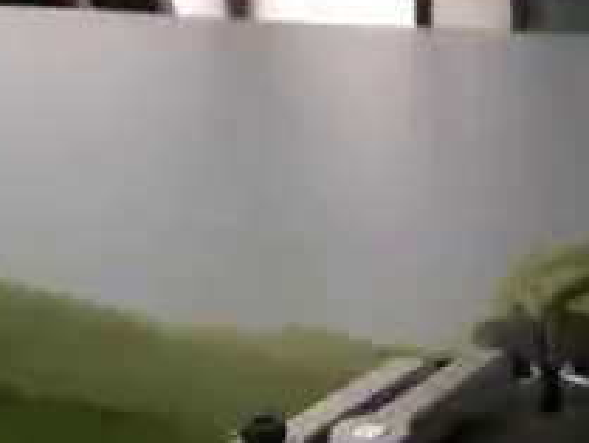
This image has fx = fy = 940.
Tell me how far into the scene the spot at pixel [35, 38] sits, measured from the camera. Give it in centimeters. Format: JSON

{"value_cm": 68.0}

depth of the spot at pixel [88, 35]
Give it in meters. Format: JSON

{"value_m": 0.667}

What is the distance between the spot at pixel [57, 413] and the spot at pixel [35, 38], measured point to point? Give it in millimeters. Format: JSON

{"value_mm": 423}

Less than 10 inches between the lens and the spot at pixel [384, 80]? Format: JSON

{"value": false}

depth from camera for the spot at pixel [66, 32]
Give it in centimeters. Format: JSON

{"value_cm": 67.9}

